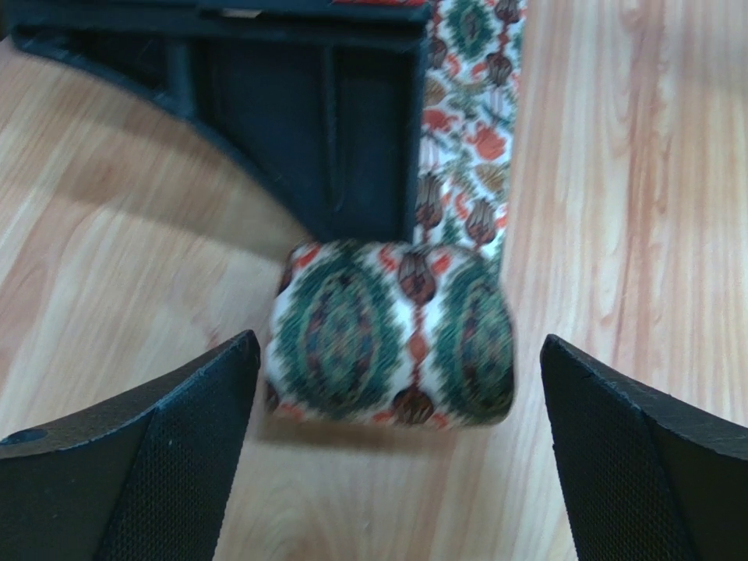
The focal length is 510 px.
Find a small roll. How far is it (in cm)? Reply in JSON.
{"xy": [391, 347], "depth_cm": 11.7}
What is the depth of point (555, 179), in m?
0.208
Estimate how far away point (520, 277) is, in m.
0.190
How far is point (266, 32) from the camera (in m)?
0.114
